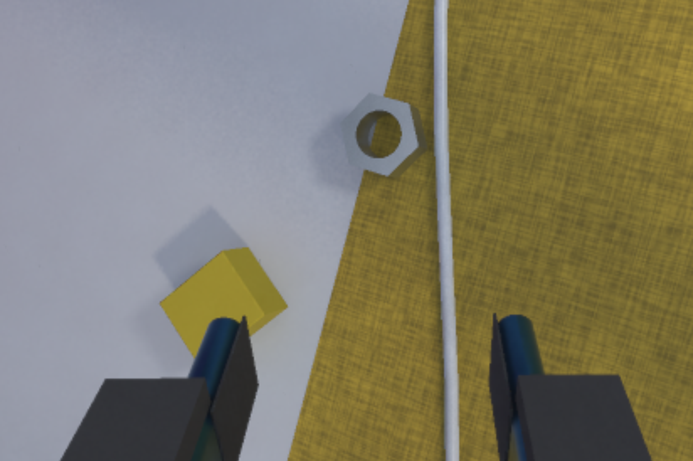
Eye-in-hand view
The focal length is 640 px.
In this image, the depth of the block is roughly 11.3 inches.
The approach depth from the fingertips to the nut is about 6.1 inches.
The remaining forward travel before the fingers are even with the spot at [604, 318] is 3.9 inches.
